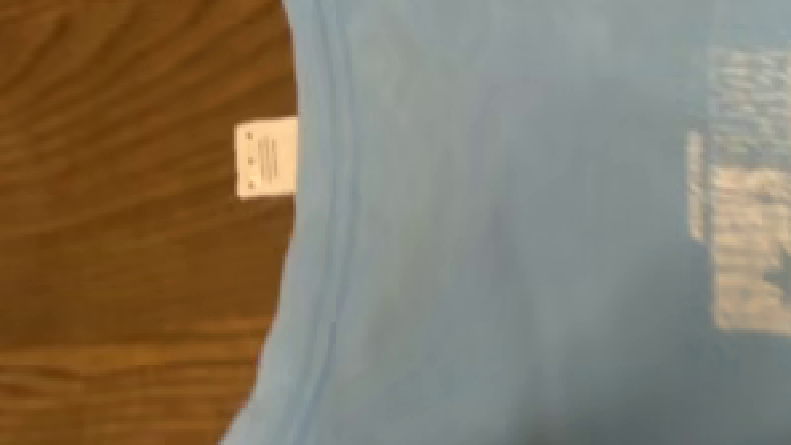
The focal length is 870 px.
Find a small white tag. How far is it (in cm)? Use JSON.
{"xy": [267, 137], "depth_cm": 29.7}
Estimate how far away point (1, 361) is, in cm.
30.9
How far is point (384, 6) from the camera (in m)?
0.294
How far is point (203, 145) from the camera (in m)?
0.301
